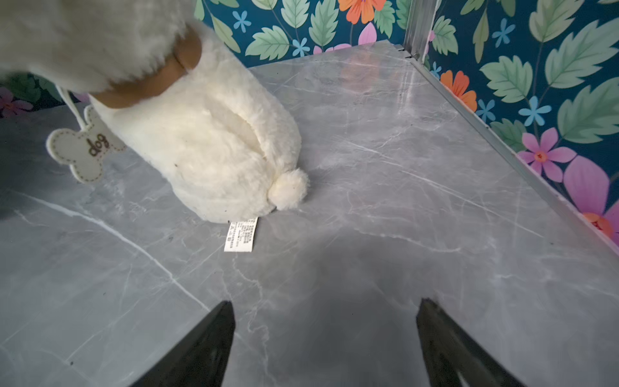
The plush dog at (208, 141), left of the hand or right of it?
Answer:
left
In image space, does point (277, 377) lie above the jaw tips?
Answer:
no
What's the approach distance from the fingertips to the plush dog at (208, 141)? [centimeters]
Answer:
6.9 centimeters
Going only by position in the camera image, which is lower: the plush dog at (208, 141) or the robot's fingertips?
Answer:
the robot's fingertips
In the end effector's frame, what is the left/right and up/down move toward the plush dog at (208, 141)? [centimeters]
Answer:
left: 6.8 centimeters, up: 5.3 centimeters
